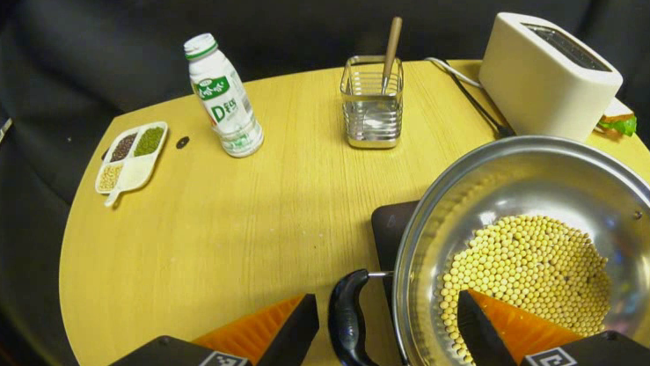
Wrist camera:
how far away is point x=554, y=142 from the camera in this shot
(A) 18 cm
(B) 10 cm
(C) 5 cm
(A) 18 cm
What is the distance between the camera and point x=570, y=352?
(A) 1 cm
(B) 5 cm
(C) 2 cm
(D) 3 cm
(B) 5 cm
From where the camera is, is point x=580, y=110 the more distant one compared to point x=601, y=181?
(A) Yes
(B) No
(A) Yes
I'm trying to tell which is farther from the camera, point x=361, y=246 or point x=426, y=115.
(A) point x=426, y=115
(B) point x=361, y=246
(A) point x=426, y=115
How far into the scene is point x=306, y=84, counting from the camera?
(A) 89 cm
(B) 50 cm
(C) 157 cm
(B) 50 cm
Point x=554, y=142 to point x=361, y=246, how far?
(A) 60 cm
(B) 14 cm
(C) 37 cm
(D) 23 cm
(D) 23 cm
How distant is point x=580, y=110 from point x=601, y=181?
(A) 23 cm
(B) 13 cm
(B) 13 cm
